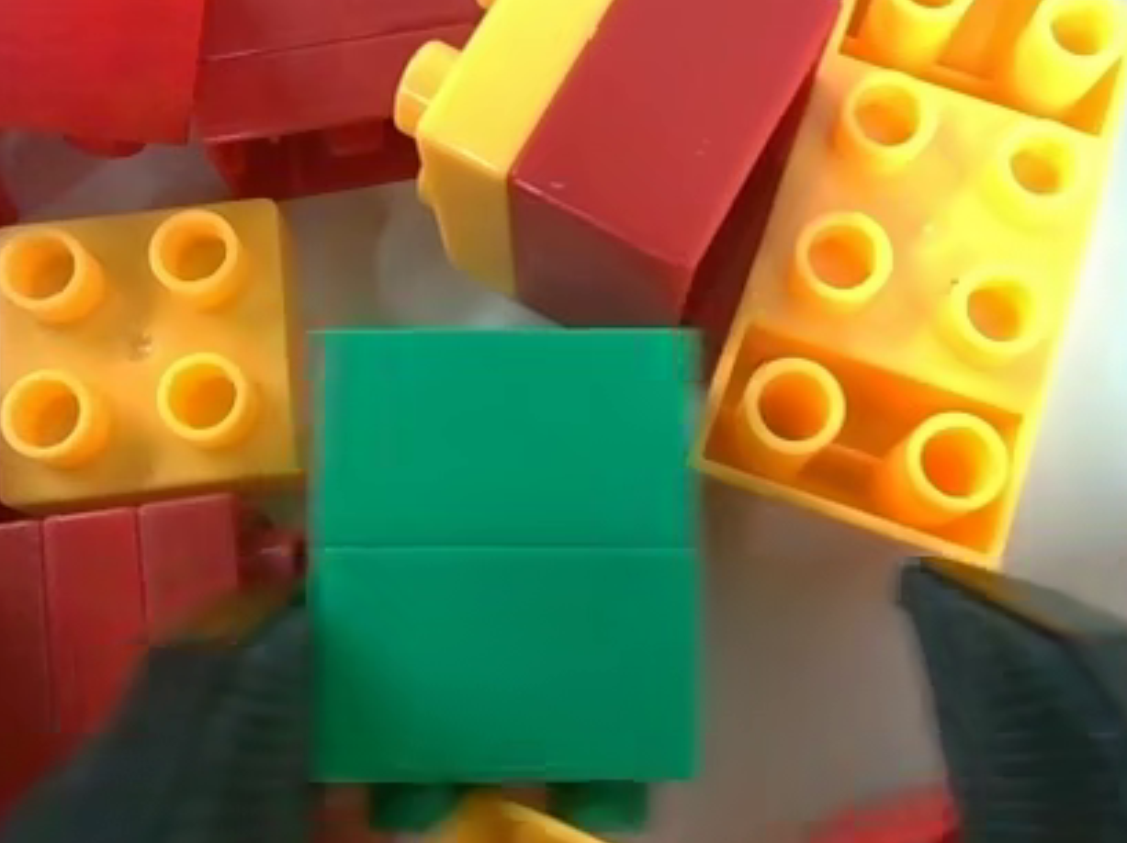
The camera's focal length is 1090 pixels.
how wide the green block near [464, 436] is? Use inches. Number only.
0.7

How long is the green block near [464, 436] from one end to the other? Use inches. Number only.
1.3

What depth would a depth sensor at the camera report for the green block near [464, 436]? Use inches. Number only.
3.7

